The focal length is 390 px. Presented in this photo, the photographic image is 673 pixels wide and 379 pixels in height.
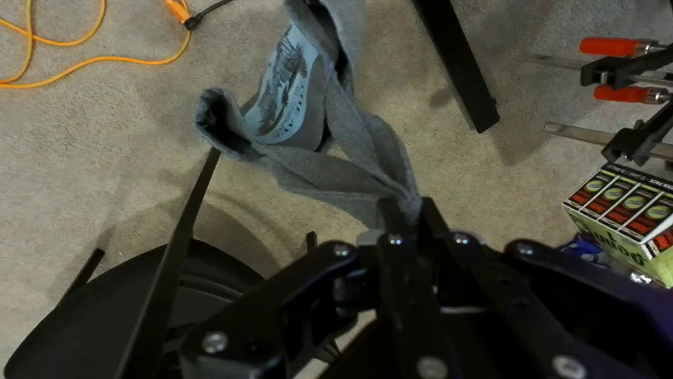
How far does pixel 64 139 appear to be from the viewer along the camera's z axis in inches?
39.12

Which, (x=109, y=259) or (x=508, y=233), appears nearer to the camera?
(x=109, y=259)

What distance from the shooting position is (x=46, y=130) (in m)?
0.977

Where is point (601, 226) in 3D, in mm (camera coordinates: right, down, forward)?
(856, 117, 1259)

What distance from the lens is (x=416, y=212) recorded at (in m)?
0.159

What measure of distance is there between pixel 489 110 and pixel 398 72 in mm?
302

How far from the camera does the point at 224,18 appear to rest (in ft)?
3.192

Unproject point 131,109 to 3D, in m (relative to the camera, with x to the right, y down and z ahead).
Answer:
(-0.540, -0.209, 1.002)

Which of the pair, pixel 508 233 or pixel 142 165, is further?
pixel 508 233

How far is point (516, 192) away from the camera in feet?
4.471

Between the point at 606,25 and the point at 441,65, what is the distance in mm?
556

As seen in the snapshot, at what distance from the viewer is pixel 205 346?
82 millimetres

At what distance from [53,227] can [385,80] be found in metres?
1.014

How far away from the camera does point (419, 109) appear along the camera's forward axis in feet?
3.849

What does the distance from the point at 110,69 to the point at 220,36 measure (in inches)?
11.11

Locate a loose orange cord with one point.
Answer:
(124, 59)

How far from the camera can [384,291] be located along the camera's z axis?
0.097 metres

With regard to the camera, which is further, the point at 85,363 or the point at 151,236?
the point at 151,236
